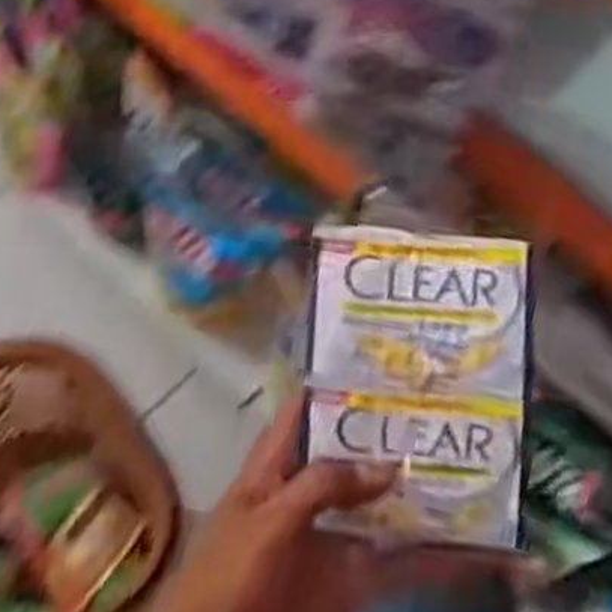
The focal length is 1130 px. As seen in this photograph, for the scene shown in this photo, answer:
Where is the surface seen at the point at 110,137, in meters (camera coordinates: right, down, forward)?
(-0.194, -0.167, 1.109)

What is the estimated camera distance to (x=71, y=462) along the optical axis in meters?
1.093

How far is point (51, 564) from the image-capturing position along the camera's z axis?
42.10 inches

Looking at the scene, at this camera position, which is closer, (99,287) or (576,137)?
(576,137)

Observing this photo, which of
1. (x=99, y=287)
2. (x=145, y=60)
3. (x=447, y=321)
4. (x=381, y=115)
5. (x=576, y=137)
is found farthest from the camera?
(x=99, y=287)

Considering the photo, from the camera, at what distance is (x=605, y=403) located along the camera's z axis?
78.5 centimetres

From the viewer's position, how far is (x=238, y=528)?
0.471 metres

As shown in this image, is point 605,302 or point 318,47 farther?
point 605,302

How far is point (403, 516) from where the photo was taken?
18.80 inches

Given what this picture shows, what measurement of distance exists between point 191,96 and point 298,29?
42.7cm

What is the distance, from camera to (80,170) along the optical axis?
1.113 meters

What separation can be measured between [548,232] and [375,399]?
1.048 feet

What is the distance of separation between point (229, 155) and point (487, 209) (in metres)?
0.312

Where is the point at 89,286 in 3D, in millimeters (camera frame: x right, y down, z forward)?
(-236, -22, 1228)

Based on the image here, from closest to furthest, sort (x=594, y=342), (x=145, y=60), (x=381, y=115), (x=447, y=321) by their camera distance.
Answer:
(x=447, y=321), (x=381, y=115), (x=594, y=342), (x=145, y=60)

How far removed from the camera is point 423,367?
48.1cm

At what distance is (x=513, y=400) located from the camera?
47.8 cm

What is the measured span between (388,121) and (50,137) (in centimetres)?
61.2

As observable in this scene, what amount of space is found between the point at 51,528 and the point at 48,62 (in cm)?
44.3

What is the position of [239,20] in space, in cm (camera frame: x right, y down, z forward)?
(-3.6, -15.4, 59.8)

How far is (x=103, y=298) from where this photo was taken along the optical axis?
123.1 cm
